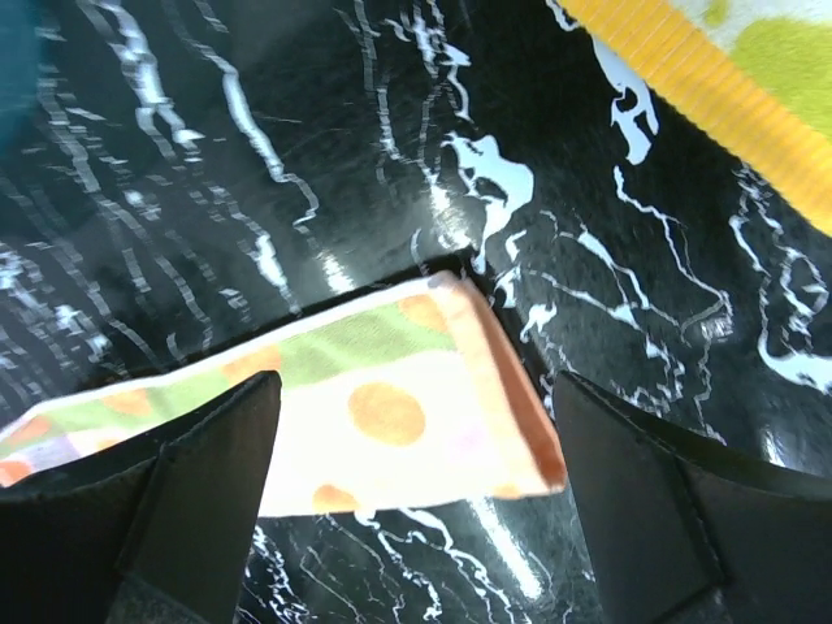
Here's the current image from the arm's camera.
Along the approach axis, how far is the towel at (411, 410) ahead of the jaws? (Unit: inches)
~2.2 in.
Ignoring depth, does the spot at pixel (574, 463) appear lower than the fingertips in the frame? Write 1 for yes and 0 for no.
1.
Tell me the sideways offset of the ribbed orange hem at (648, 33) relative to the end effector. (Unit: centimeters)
Right by 7.2 cm.
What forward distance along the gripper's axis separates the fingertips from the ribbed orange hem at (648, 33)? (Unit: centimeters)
~8.5 cm.
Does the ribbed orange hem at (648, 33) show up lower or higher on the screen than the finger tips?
Higher.
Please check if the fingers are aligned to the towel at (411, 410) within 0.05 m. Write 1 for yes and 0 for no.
0
